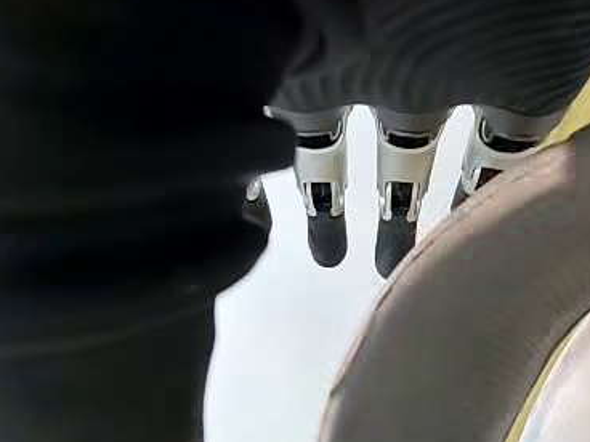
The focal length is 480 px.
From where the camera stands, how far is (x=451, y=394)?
8.5cm

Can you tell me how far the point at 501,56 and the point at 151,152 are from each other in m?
0.05

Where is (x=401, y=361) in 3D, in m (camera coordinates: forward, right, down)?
(0.078, 0.018, 0.024)

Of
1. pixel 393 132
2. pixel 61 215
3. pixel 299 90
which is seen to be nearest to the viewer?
pixel 61 215

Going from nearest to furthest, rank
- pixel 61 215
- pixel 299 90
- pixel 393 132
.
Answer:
pixel 61 215
pixel 299 90
pixel 393 132

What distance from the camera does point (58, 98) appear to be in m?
0.04

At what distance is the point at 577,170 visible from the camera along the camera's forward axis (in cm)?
6.8

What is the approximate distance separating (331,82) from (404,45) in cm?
1.3

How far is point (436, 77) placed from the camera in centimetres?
7.3

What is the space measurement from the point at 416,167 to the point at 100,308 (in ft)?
0.33

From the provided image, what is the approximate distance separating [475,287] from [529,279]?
1.1cm

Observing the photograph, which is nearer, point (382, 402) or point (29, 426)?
point (29, 426)

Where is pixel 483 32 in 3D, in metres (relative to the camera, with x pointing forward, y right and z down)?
(0.063, 0.025, -0.024)

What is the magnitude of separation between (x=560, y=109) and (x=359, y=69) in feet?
0.14

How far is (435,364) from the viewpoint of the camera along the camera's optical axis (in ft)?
0.26

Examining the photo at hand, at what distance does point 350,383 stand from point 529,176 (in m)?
0.04

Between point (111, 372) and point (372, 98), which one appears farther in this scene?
point (372, 98)

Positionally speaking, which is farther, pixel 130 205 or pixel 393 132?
pixel 393 132

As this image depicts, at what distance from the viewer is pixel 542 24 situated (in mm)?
62

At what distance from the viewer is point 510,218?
71 mm

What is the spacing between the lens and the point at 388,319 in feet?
0.25

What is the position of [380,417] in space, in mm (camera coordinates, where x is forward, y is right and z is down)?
(80, 15, 34)

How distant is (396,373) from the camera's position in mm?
78
